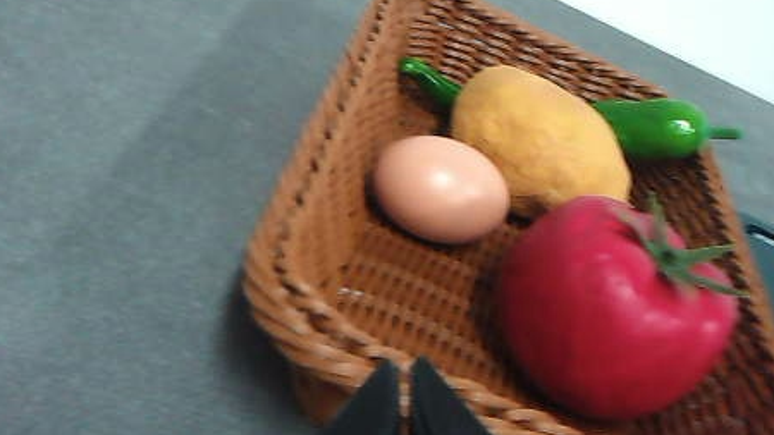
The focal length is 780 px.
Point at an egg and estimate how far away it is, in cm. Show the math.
Position in the image: (439, 189)
Endpoints: (375, 159), (503, 222)
Size in pixels = √((503 − 375)² + (222 − 159)²) = 143 px
Physical size ≈ 6.0 cm
Distance = focal length × physical size / size in pixels = 780 × 6.0 / 143 = 32.7 cm
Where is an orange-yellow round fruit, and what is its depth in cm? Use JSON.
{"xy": [539, 138], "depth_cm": 34.4}
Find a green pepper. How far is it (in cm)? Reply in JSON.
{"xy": [651, 126], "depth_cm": 39.8}
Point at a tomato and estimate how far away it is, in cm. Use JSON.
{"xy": [611, 310], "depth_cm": 25.2}
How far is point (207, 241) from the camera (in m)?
0.293
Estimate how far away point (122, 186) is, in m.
0.297
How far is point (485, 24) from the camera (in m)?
0.433
